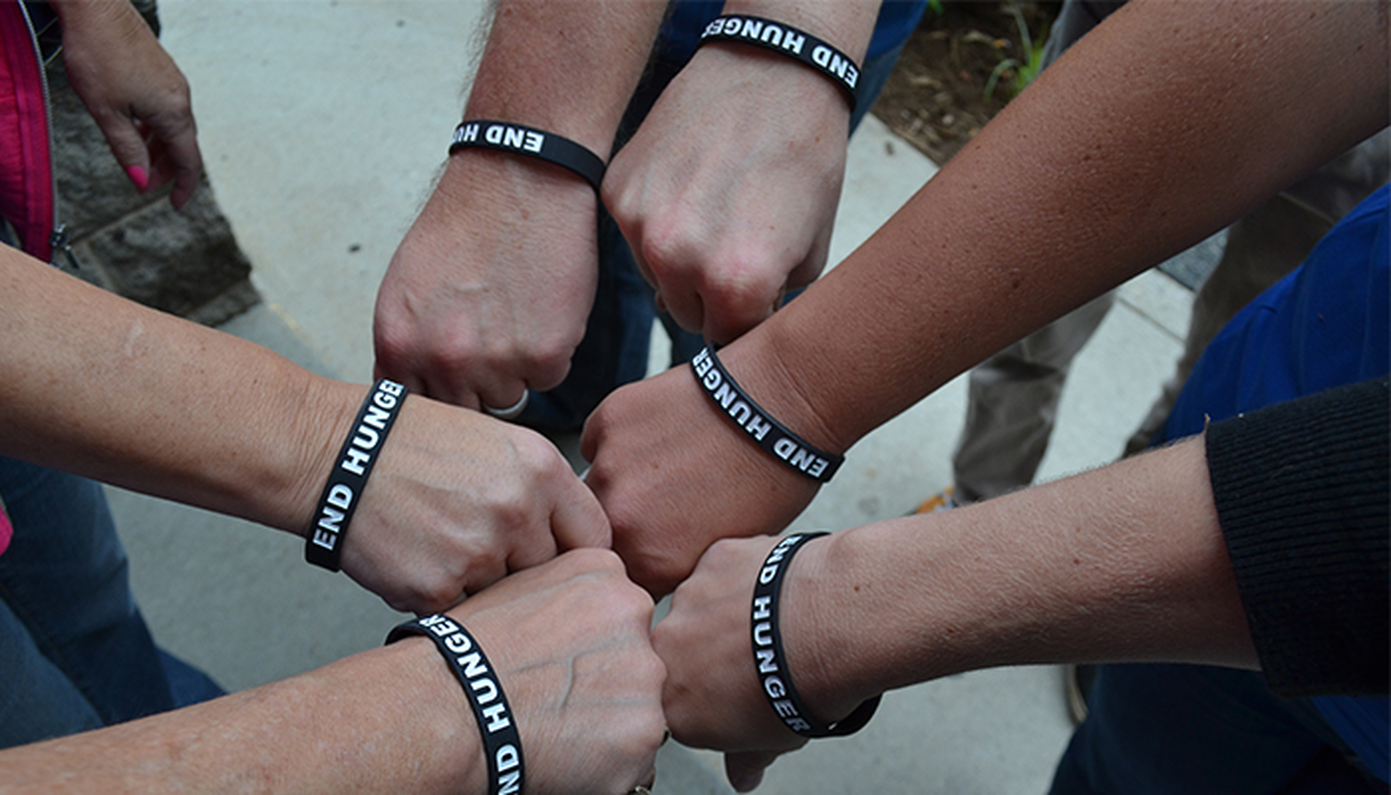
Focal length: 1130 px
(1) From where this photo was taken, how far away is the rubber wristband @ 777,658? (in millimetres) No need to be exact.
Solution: 387 mm
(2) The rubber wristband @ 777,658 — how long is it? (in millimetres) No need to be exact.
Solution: 63 mm
